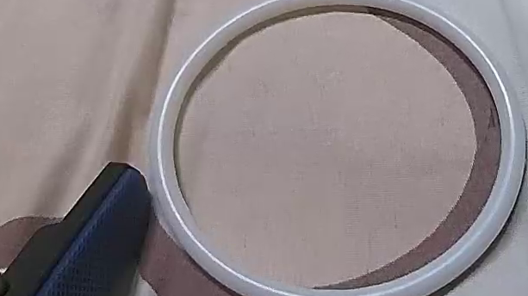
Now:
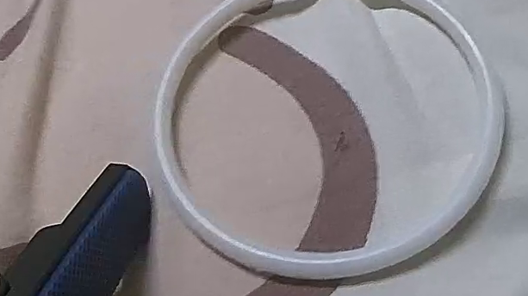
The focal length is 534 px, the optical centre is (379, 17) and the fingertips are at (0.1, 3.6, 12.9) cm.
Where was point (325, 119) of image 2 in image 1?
[477, 92]
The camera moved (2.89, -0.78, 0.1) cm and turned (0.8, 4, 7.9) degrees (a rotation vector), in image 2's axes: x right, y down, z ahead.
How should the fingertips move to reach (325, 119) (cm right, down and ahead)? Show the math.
In image 1: (477, 92)
Lens distortion: small
Without the rotation = (477, 92) rotated by (-0.8, -4, -7.9) degrees = (449, 87)
Parallax in x = 449 - 325 = 124 px
Pixels from centre = 449 - 379 = 70 px
Depth = (focal length × move right - pixels from centre × move ahead) / parallax = (534 × 2.89 - 70 × 0.1) / 124 = (1543.26 - 7) / 124 = 1536.26 / 124 = 12.4 cm
Right of the camera = (x - centre x) × depth / focal length = (325 - 379) × 12.4 / 534 = -1.3 cm
Down from the camera = (y - centre y) × depth / focal length = (119 - 17) × 12.4 / 534 = 2.4 cm
Offset = (right, down, depth) - fingertips = (-1.3, 2.4, 12.4) - (0.1, 3.6, 12.9) = (-1.4, -1.2, -0.5) cm
Would the fingertips close on that exact spot? maybe
